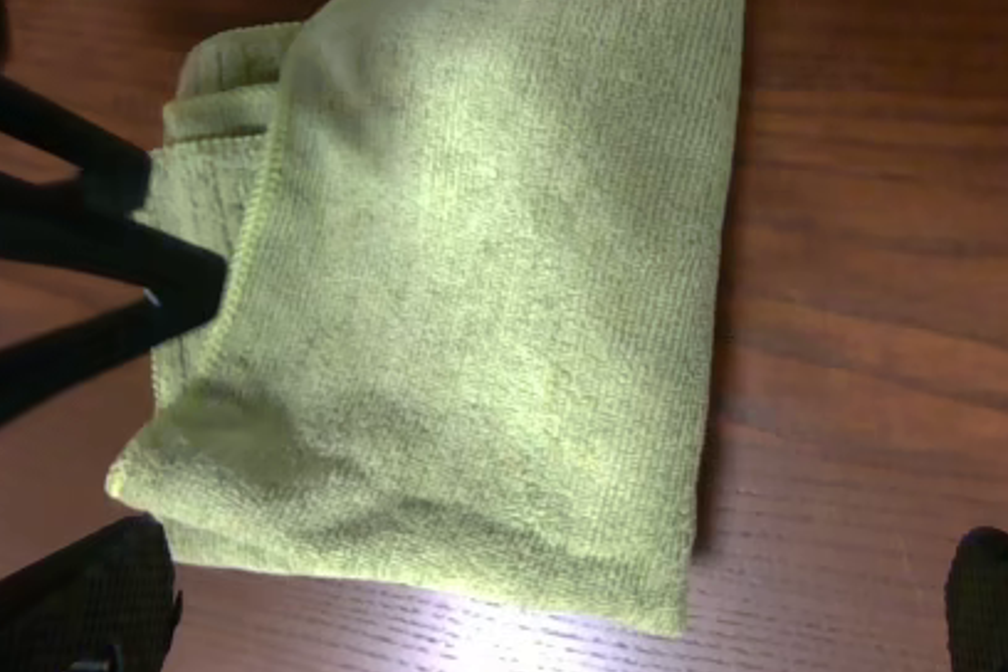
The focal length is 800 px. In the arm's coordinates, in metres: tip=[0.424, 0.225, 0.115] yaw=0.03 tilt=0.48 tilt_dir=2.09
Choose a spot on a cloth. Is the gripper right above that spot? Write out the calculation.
Cloth: at (428, 423)
Spot straight below the gripper: (645, 446)
Offset right in the picture ≈ -0.056 m
Offset up in the picture ≈ 0.001 m
Picture right, in the arm's axes = (cos(yaw), sin(yaw)) = (cos(0.03), sin(0.03)) = (1.000, 0.030)
Picture up, in the arm's axes = (-sin(yaw), cos(yaw)) = (-0.030, 1.000)
Move = offset right × picture right + offset up × picture up = -0.056 × (1.000, 0.030) + 0.001 × (-0.030, 1.000) = (-0.056, -0.001) m
Goal = tip + move = (0.424, 0.225) + (-0.056, -0.001) = (0.368, 0.224) m
Distance to move = √((-0.056)² + (-0.001)²) = 0.056 m
Lined up (within 0.02 m)? 0.056 ≥ 0.02, so no
